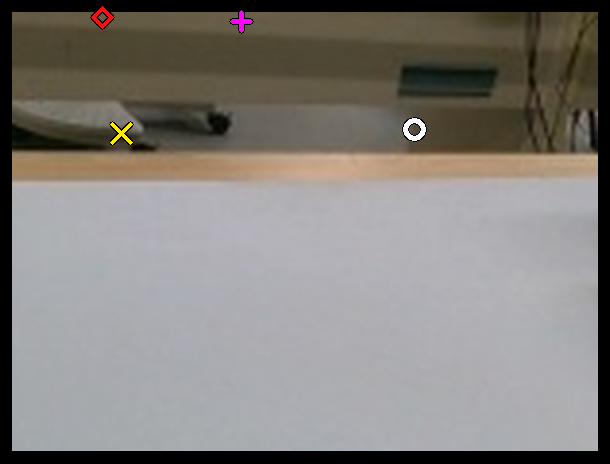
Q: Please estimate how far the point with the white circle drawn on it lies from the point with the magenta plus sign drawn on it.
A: about 0.44 metres
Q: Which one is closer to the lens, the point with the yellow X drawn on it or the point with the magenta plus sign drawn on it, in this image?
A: the point with the magenta plus sign drawn on it
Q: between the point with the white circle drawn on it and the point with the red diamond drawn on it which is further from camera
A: the point with the white circle drawn on it
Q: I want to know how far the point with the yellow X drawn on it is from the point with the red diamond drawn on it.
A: about 0.57 metres
